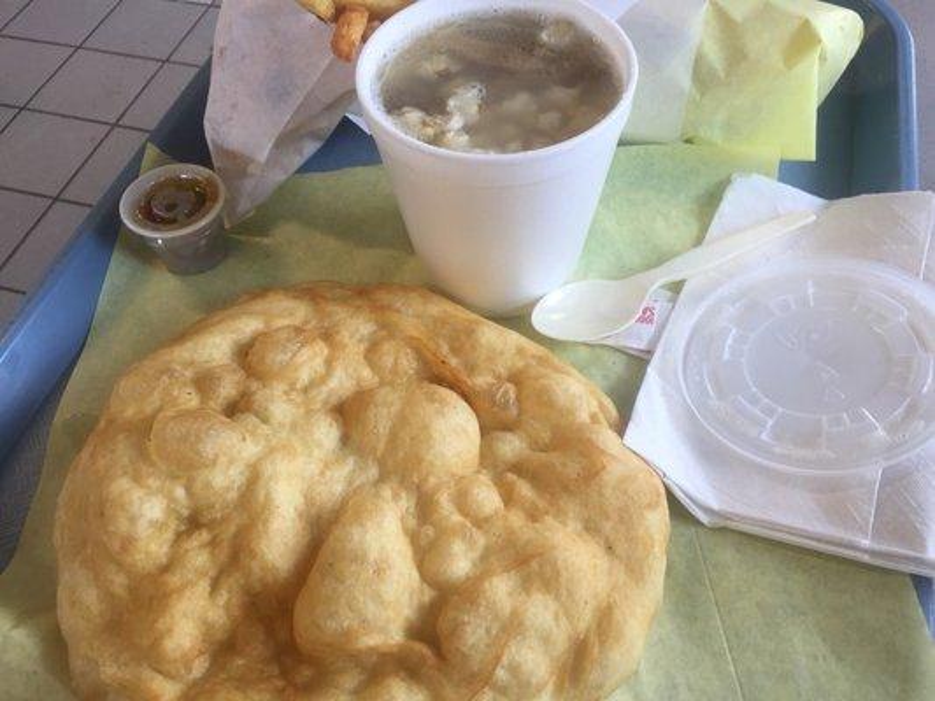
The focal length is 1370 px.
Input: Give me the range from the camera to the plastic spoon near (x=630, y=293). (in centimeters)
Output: 57.2 cm
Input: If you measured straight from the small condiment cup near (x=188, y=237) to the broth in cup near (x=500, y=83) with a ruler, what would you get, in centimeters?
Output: 15.2 cm
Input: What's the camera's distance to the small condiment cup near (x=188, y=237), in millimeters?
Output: 585 mm
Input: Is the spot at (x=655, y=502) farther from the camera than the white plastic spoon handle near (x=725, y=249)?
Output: no
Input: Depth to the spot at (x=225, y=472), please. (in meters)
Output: 0.477 m
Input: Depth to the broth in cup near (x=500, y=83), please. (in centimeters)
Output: 53.5 cm
